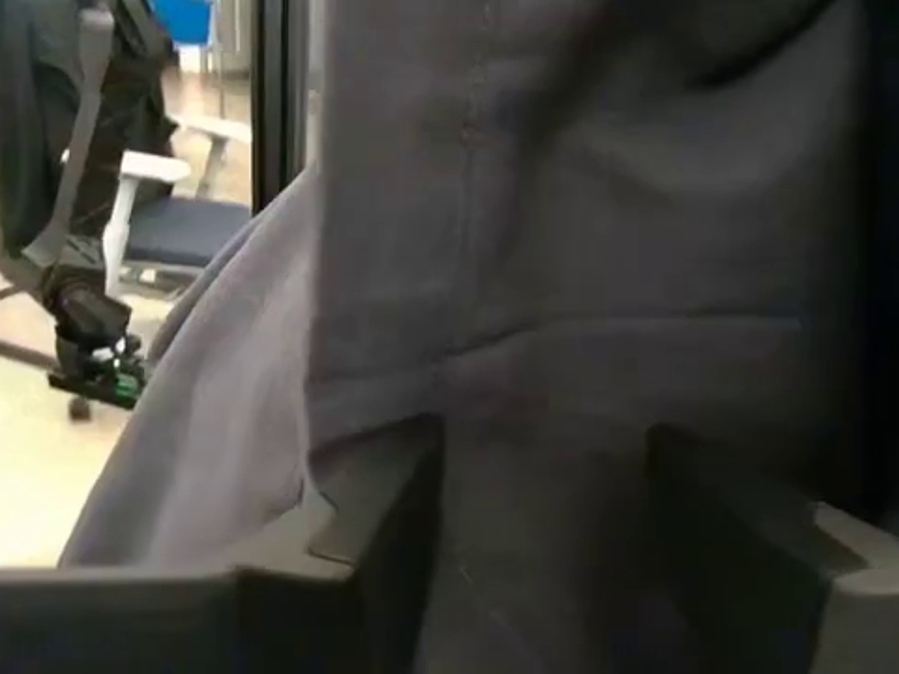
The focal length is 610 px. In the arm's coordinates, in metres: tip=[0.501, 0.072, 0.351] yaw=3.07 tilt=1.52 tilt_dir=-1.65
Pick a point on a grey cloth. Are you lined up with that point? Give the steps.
Grey cloth: at (527, 281)
Spot straight below the gripper: (550, 443)
Error right in the image ≈ -0.008 m
Error up in the image ≈ 0.002 m
Image right, in the arm's axes = (cos(yaw), sin(yaw)) = (cos(3.07), sin(3.07)) = (-0.997, 0.072)
Image up, in the arm's axes = (-sin(yaw), cos(yaw)) = (-0.072, -0.997)
Move = error right · image right + error up · image up = -0.008 · (-0.997, 0.072) + 0.002 · (-0.072, -0.997) = (0.008, -0.003) m
Goal = tip + move = (0.501, 0.072) + (0.008, -0.003) = (0.509, 0.069) m
Length of the move = √(0.008² + (-0.003)²) = 0.009 m
Lined up (within 0.02 m)? 0.009 < 0.02, so yes
